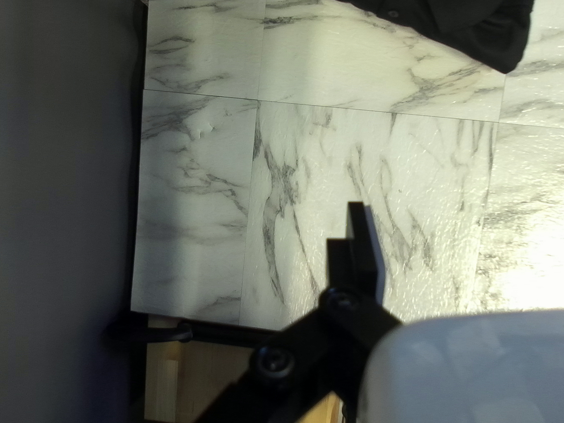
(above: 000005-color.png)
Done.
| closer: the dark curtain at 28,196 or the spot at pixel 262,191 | The dark curtain at 28,196. |
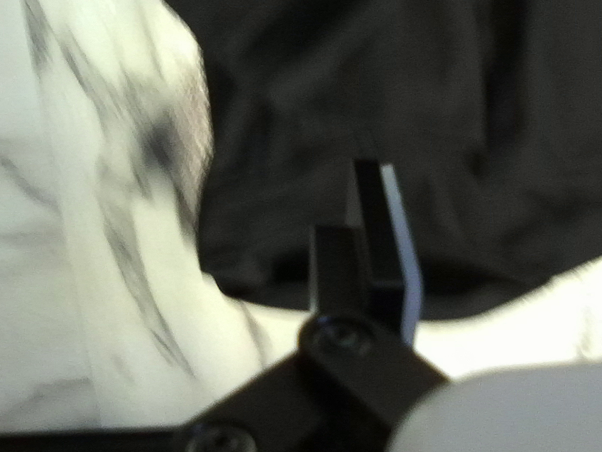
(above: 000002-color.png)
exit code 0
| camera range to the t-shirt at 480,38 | 35.1 centimeters. |
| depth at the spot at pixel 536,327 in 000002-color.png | 45.4 centimeters. |
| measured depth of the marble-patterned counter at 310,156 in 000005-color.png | 55.8 centimeters. |
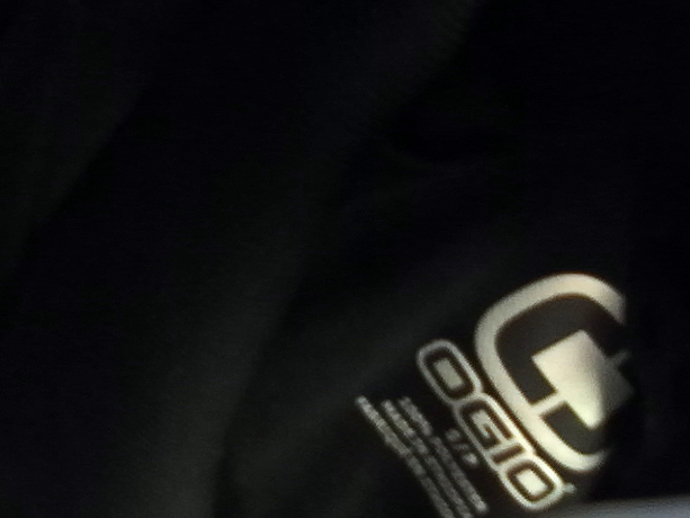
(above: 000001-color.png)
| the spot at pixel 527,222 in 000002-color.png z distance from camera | 39.8 centimeters. |
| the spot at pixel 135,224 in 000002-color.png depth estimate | 41.1 centimeters. |
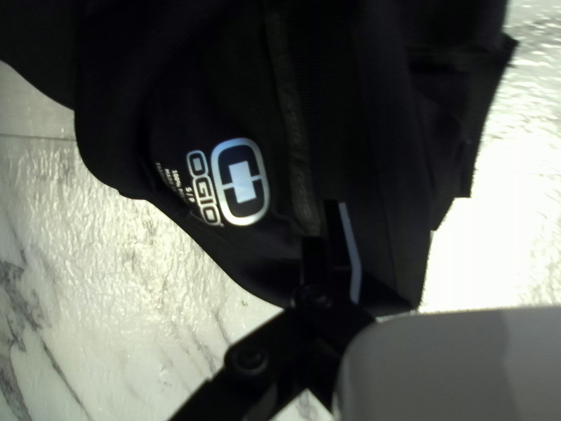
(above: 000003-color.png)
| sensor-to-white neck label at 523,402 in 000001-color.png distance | 14.5 centimeters. |
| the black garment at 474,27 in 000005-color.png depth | 47.9 centimeters. |
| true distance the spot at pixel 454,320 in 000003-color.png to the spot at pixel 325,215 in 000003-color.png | 6.0 centimeters. |
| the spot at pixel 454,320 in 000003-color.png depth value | 7.4 centimeters. |
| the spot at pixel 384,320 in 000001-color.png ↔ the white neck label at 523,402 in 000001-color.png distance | 1.9 centimeters. |
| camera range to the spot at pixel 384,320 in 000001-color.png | 14.7 centimeters. |
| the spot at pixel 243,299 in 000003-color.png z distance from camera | 26.7 centimeters. |
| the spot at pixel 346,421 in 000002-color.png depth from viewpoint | 9.6 centimeters. |
